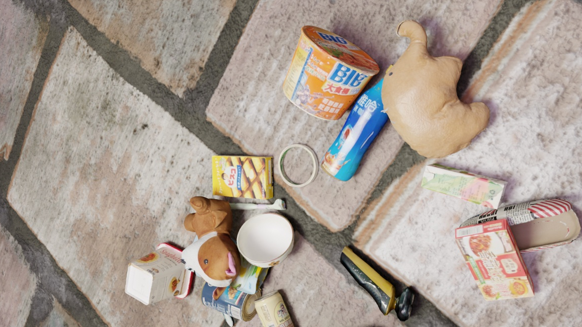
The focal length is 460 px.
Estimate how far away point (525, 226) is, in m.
0.660
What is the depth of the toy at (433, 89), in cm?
73.5
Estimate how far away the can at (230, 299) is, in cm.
98.5
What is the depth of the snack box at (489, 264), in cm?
70.6
